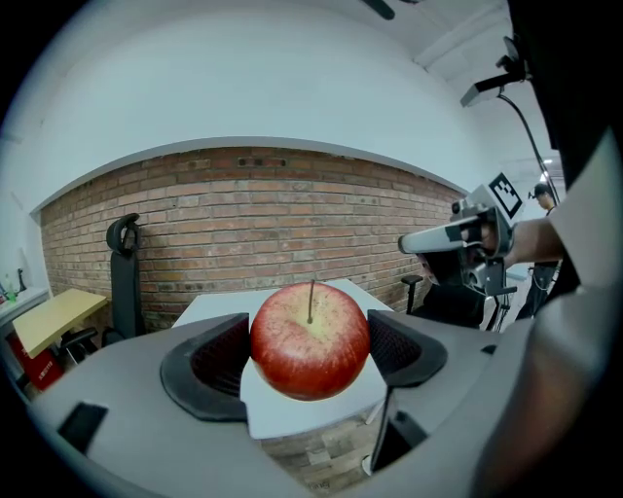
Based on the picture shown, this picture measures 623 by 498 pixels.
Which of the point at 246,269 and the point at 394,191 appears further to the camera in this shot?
the point at 394,191

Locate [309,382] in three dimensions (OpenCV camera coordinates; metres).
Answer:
(-0.001, 0.060, 0.051)

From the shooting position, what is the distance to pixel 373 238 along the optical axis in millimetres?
852

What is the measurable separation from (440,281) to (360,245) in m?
0.66

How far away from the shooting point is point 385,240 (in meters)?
0.89

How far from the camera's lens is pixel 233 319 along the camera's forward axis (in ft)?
0.22

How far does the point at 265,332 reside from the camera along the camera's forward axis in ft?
0.21

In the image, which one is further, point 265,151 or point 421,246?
point 265,151

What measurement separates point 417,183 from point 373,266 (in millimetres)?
729

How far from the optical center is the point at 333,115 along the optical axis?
0.54 metres

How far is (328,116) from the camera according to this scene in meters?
0.53

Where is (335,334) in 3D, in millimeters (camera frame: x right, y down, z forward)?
(11, 41, 63)

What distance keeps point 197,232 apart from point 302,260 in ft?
1.69

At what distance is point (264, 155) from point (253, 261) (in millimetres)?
502

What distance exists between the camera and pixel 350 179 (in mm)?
753

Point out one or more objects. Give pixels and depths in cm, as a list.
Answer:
- apple (310, 339): 6.0 cm

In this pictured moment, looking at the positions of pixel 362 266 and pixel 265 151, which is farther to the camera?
pixel 362 266

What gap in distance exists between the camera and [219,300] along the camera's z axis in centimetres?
57.3
